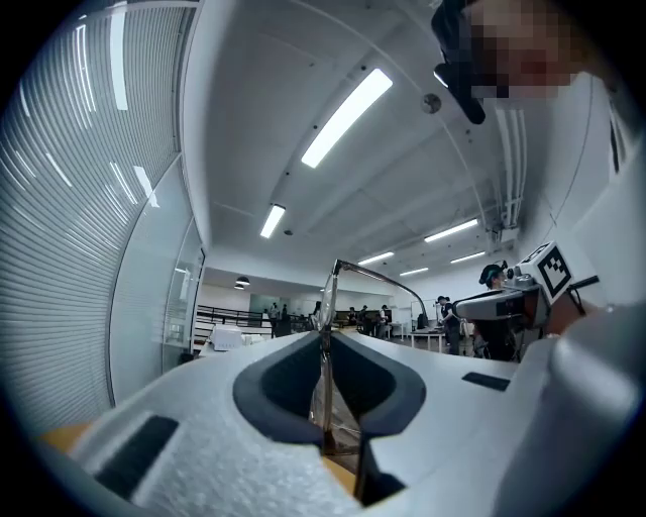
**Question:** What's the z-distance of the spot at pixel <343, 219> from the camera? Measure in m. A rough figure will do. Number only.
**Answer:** 4.08

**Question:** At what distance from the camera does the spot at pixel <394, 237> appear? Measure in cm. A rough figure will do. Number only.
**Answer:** 479

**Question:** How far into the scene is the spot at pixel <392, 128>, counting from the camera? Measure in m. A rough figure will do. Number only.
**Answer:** 1.81

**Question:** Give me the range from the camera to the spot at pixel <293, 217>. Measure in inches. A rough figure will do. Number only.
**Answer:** 161

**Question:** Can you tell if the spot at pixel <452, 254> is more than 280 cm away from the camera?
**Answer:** Yes.

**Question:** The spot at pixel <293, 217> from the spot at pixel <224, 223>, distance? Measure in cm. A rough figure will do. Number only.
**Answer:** 198

